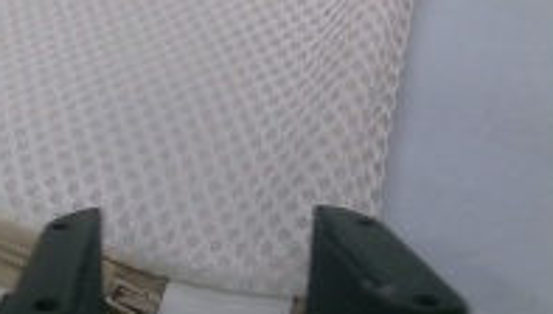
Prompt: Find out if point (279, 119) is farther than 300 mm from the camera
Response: no

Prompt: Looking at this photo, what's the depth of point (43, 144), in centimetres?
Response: It's roughly 13.3 cm from the lens.

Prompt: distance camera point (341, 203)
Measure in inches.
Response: Looks like 4.8 in.

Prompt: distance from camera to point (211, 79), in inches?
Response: Looks like 5.9 in.

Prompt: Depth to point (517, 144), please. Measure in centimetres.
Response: Maybe 15.5 cm.

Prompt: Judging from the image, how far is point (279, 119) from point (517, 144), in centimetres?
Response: Roughly 5.6 cm.

